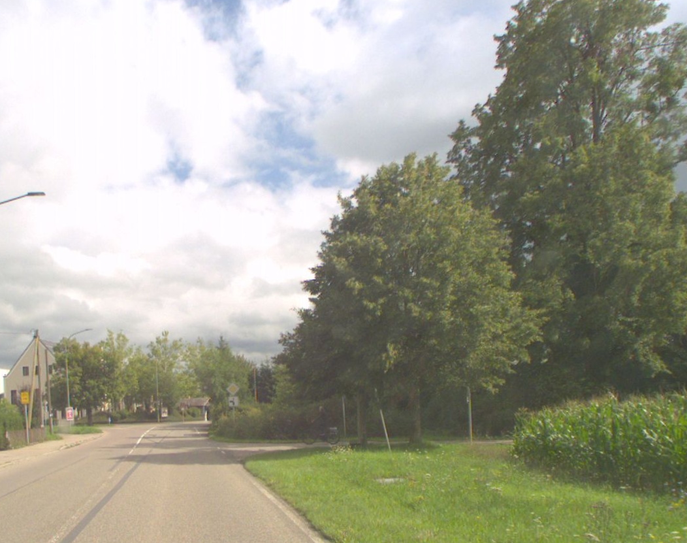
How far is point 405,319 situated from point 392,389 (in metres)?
2.16

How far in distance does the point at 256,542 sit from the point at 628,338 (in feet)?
91.9

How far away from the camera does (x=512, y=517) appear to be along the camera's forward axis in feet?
26.7

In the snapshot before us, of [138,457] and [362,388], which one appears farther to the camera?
[362,388]

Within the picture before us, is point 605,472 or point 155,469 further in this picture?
point 155,469

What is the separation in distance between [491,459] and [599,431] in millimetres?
3745

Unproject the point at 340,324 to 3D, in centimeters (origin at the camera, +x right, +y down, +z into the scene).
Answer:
(-20, 175, 2219)

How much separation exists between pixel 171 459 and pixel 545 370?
76.9ft

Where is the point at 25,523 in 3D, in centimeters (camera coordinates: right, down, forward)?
(-451, 349, 793)

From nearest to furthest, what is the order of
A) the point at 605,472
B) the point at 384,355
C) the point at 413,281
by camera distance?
1. the point at 605,472
2. the point at 384,355
3. the point at 413,281

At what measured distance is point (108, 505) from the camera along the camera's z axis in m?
9.97

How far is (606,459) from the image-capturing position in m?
14.8

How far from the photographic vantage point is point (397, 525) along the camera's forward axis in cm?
807

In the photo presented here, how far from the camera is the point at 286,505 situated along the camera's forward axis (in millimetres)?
10055

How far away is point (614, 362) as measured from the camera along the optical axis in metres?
34.3

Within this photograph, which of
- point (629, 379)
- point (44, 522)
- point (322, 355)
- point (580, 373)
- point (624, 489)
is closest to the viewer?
point (44, 522)

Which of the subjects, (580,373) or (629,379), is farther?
(629,379)

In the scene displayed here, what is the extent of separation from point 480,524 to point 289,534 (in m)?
2.34

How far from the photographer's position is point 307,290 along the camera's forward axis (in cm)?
2381

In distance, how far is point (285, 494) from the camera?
11.3 meters

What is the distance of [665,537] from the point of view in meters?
7.21

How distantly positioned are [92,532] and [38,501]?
3.69 m

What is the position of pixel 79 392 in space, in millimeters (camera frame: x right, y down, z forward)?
(-31819, 13744, 71908)
